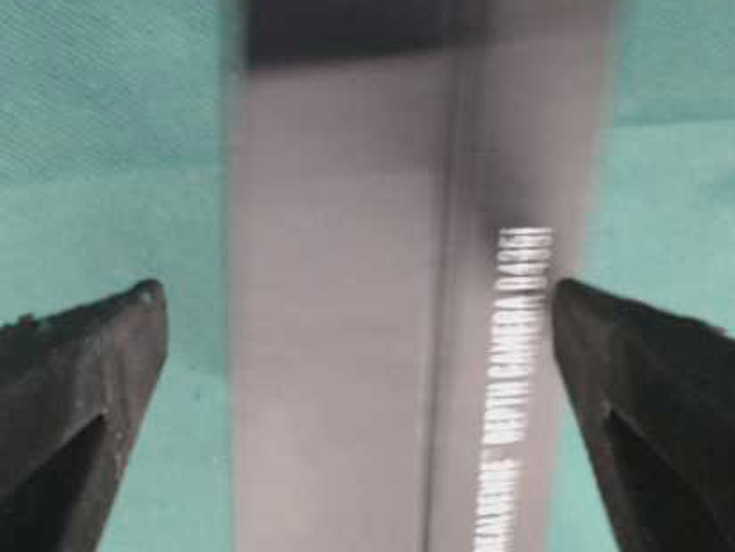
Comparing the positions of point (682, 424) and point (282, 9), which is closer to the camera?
point (682, 424)

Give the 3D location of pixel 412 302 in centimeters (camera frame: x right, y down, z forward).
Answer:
(0.6, 0.4, 15.8)

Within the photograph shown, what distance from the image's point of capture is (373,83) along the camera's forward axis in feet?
0.463

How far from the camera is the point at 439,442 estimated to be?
0.170 m

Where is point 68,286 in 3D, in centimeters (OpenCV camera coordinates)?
(-6.5, 0.2, 24.6)

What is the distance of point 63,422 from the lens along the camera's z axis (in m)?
0.126

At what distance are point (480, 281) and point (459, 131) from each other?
2.3 cm

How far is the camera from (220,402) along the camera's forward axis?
269 mm

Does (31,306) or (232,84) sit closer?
(232,84)

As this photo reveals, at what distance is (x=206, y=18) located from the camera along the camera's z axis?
22.1cm

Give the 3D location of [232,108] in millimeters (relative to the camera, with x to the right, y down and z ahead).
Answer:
(-17, -21, 141)

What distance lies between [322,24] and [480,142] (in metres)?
0.026

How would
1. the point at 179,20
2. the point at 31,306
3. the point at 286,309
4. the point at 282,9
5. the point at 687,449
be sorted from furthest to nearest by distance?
the point at 31,306
the point at 179,20
the point at 286,309
the point at 282,9
the point at 687,449

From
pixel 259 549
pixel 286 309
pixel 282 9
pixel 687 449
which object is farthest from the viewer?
pixel 259 549

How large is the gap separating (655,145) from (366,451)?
0.390 feet

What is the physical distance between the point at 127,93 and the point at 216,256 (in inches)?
1.66

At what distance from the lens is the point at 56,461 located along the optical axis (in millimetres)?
138

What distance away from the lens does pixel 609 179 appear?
25.6 centimetres

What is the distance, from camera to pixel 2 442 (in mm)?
109

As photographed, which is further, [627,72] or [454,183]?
[627,72]

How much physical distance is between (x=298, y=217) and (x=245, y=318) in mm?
17

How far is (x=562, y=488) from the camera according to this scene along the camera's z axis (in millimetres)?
300

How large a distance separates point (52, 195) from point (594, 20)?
134 mm
